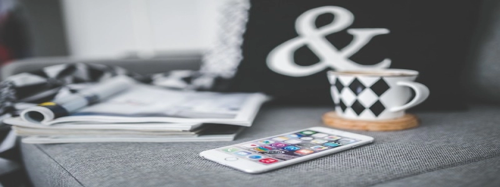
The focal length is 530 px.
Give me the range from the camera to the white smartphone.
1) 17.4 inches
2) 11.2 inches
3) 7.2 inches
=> 1
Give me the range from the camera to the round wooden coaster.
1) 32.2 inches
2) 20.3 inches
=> 2
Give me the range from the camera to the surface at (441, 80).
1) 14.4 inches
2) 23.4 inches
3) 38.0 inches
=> 2
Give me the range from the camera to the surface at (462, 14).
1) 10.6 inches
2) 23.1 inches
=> 2
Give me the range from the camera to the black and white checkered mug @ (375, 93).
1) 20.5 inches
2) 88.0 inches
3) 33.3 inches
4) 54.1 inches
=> 1
